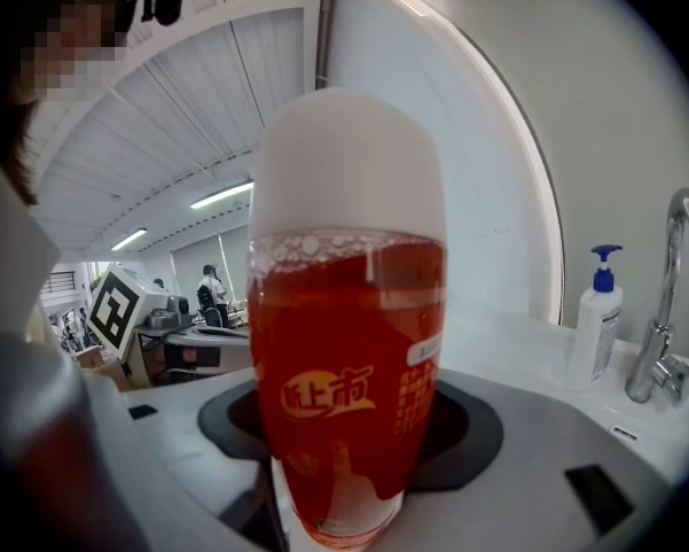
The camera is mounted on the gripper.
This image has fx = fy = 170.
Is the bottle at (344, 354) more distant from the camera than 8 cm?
Nope.
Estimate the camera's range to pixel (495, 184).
26.8 cm.
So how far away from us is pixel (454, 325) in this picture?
41.6 cm.
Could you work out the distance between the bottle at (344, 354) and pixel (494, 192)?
44.6 cm.
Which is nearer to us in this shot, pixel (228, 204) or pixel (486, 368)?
Pixel (486, 368).
